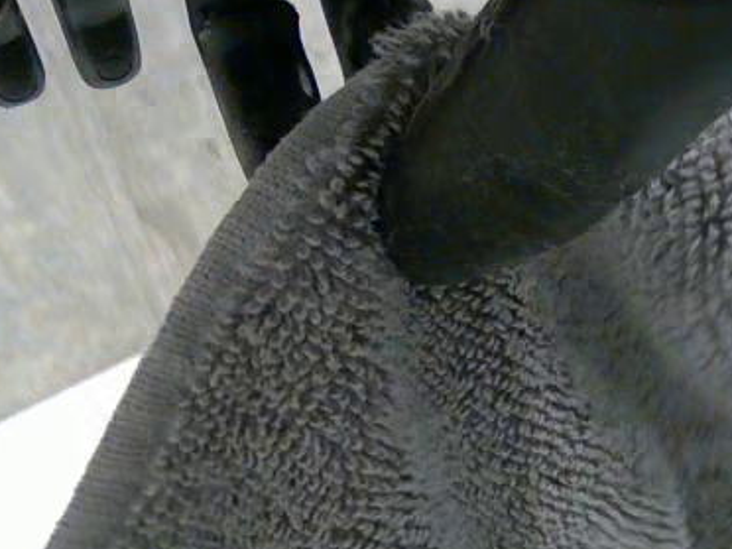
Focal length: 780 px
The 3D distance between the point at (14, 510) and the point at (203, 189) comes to 34.7 centimetres.
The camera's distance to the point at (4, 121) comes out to 62.8 centimetres.
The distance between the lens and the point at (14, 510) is 46.7 centimetres.
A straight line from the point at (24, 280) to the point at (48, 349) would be 6.3 centimetres long.
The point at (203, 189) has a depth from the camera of 72.1 centimetres.
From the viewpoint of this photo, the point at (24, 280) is 64.5 centimetres away.
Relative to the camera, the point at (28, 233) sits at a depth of 64.4 centimetres.
